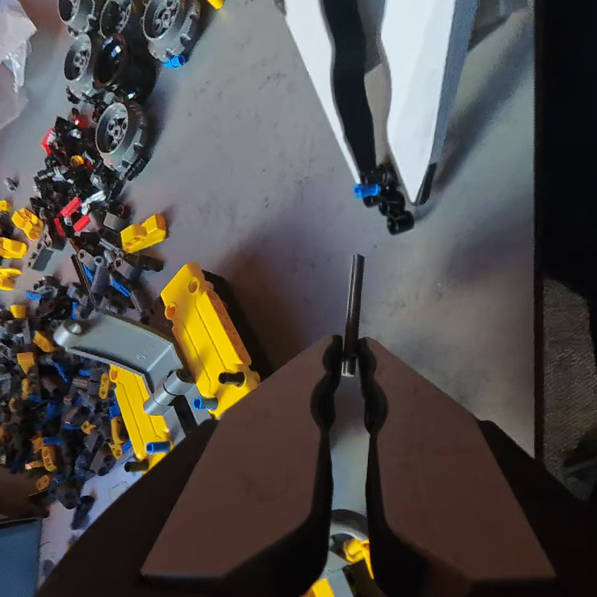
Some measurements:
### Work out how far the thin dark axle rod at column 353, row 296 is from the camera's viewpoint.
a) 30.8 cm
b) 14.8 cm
b

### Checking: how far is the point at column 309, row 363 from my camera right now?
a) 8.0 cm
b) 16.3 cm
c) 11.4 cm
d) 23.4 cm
c

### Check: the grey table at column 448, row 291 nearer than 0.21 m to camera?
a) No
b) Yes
b

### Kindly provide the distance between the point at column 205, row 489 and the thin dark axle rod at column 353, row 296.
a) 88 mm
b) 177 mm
a

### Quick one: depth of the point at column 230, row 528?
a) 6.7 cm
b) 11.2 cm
a

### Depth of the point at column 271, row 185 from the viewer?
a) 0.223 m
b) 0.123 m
a

